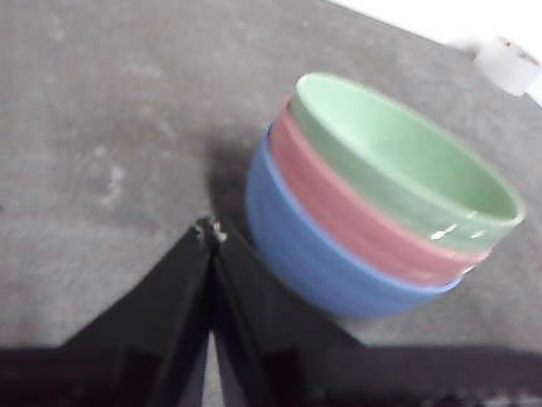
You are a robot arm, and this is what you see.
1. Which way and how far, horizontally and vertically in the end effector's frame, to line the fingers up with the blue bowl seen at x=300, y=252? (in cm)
4.9 cm right; 11.1 cm down.
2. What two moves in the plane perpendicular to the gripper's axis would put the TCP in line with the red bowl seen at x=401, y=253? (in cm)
9.7 cm right; 9.6 cm down.
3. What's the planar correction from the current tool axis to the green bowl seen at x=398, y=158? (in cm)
13.7 cm right; 10.3 cm down.
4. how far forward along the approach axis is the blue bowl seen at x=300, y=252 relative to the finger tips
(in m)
0.171 m.
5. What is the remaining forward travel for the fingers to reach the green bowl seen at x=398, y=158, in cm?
28.1 cm.
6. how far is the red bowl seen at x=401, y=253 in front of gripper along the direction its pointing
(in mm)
148 mm.
